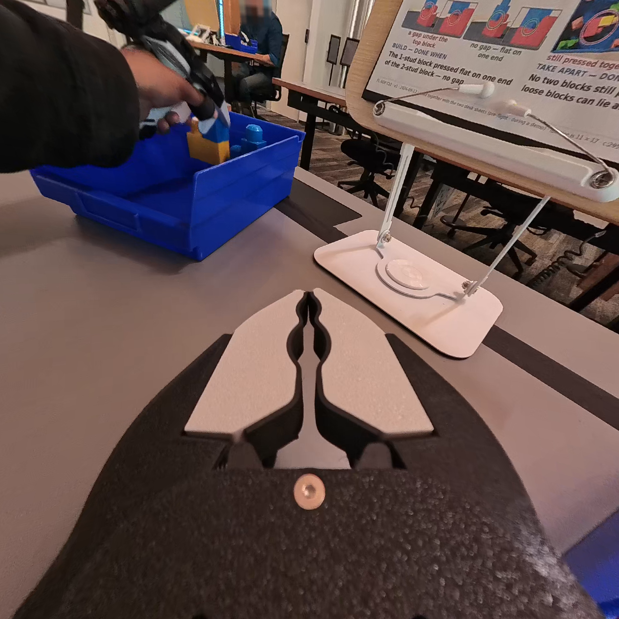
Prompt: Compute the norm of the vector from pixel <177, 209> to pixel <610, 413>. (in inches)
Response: 21.9 in.

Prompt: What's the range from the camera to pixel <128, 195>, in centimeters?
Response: 38.8 cm.

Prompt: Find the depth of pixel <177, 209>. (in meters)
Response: 0.381 m.

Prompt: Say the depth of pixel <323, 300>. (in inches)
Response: 4.5 in.

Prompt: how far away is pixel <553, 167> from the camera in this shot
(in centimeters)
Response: 18.6 cm.

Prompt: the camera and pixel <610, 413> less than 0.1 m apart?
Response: No.

